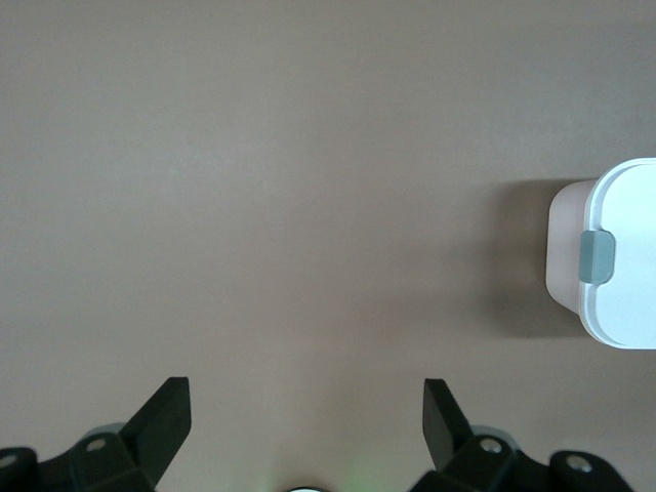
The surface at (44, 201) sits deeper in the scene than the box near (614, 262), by 14.0 centimetres.
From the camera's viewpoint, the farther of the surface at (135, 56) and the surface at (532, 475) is the surface at (135, 56).
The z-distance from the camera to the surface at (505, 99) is 61.2 centimetres.
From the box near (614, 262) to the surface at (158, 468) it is 54.2 centimetres.
